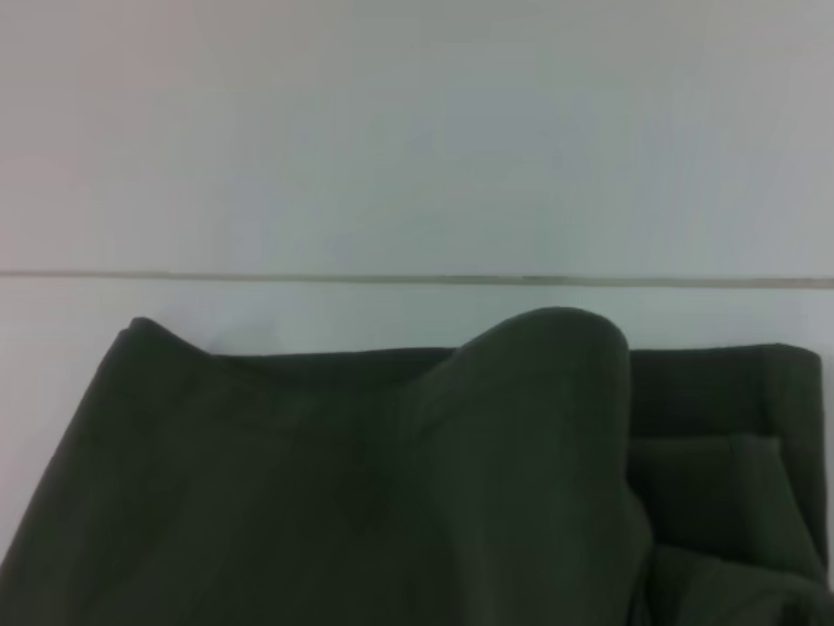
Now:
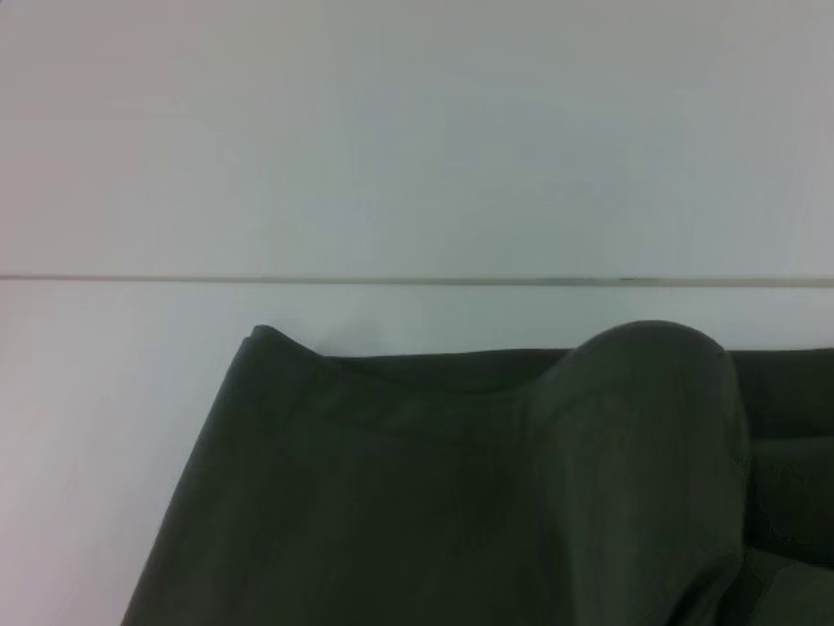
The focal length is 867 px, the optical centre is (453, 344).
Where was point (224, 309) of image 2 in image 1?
[111, 305]
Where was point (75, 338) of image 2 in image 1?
out of view
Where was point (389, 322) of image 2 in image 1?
[285, 319]
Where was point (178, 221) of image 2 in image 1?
[70, 215]
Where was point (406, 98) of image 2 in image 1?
[317, 93]
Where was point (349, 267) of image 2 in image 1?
[247, 263]
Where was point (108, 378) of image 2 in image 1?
out of view
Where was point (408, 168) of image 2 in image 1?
[314, 163]
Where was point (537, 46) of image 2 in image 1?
[452, 45]
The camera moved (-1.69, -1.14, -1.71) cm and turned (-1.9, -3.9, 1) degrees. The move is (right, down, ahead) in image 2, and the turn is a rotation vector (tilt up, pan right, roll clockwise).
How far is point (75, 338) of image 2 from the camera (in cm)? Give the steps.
Same point in image 1: out of view, so can't triangulate
Depth by eye ≈ 44.9 cm
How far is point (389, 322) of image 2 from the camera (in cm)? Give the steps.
Same point in image 1: (285, 319)
Lens distortion: small
With the camera's turn undone = (285, 319) rotated by (1.9, 3.9, -1) degrees = (345, 293)
Parallax in x = 345 - 389 = -44 px
Pixels from centre = 345 - 453 = -108 px
Depth = (focal length · move right - pixels from centre · move ahead) / parallax = (867 · (-1.69) - (-108) · (-1.71)) / (-44) = (-1465.23 - 184.68) / (-44) = -1649.91 / (-44) = 37.5 cm
